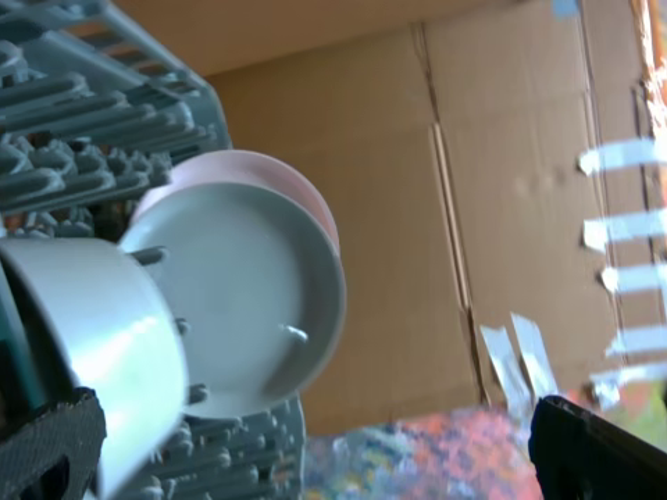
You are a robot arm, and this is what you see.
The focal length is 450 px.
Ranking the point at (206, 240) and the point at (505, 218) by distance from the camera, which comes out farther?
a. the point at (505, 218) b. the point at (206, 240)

a.

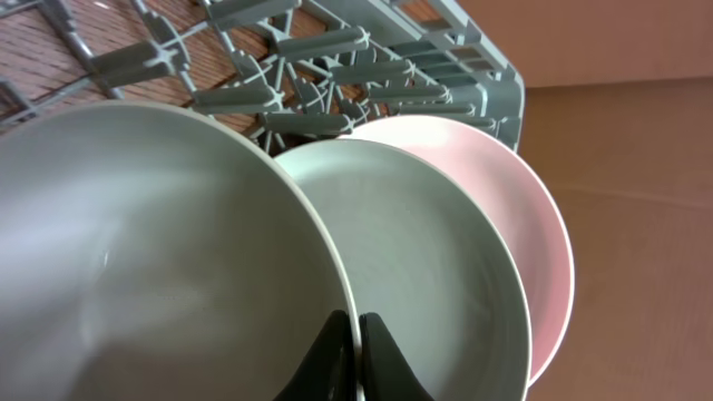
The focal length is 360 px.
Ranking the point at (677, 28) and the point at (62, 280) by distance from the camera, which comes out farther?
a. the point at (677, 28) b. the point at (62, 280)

a.

